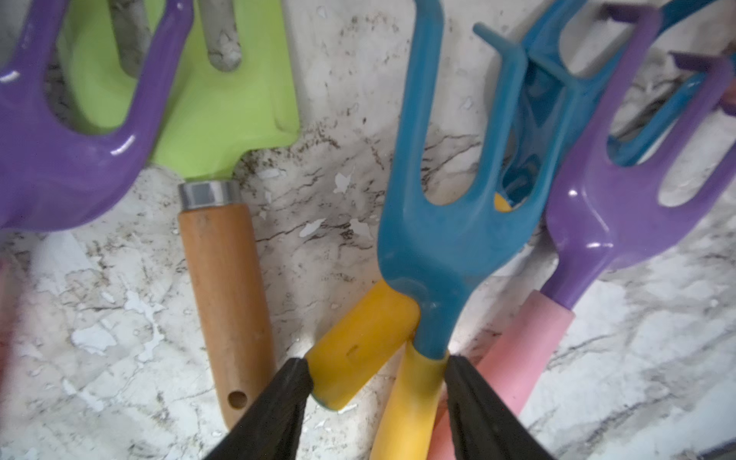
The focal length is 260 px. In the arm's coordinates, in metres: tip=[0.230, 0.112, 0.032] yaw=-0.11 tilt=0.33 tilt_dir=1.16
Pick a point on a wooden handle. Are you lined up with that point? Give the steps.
Wooden handle: pixel (223, 270)
Going straight down, the gripper lands at: (382, 374)
Error right in the image: about -0.056 m
Error up in the image: about 0.038 m
Image right, in the arm's axes = (cos(yaw), sin(yaw)) = (cos(-0.11), sin(-0.11)) = (0.994, -0.110)
Image up, in the arm's axes = (-sin(yaw), cos(yaw)) = (0.110, 0.994)
Move = error right * image right + error up * image up = -0.056 * (0.994, -0.110) + 0.038 * (0.110, 0.994) = (-0.051, 0.044) m
New position = tip + move = (0.230, 0.112) + (-0.051, 0.044) = (0.179, 0.156) m
Length of the move = sqrt((-0.051)^2 + 0.044^2) = 0.067 m
Lined up (within 0.02 m)? 0.067 >= 0.02, so no
